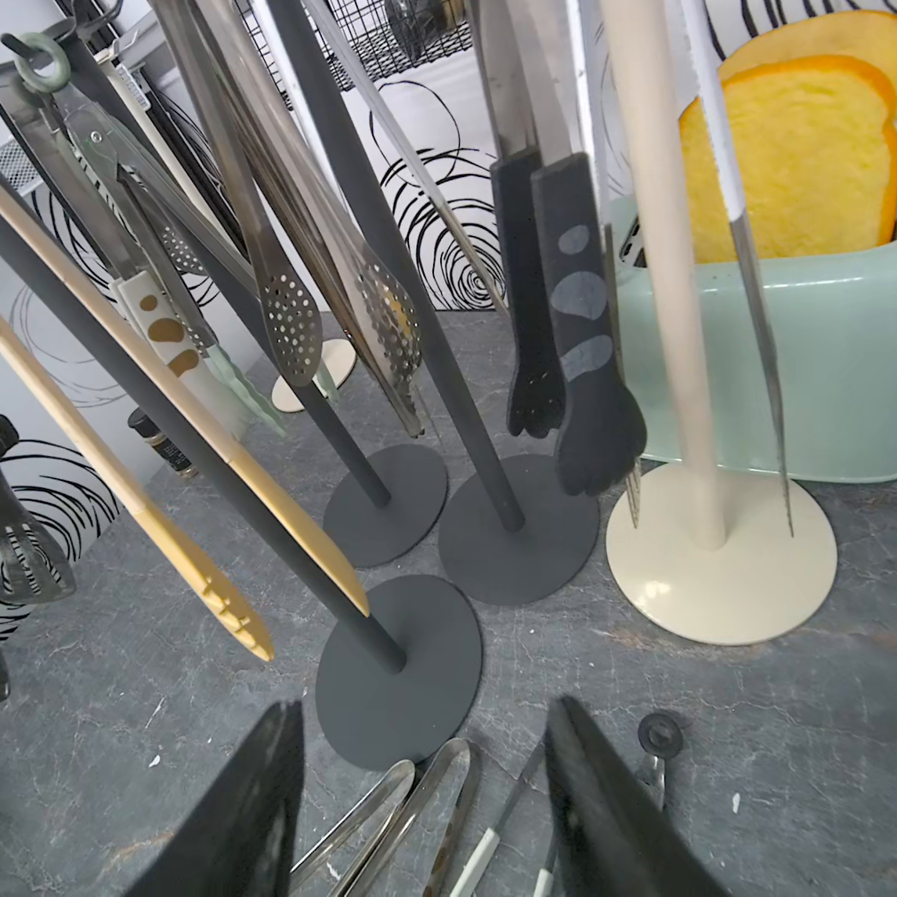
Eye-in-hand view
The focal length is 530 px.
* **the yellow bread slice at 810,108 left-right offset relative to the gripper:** Right: 7.5 inches.
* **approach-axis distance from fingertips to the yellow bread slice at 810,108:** 9.4 inches.
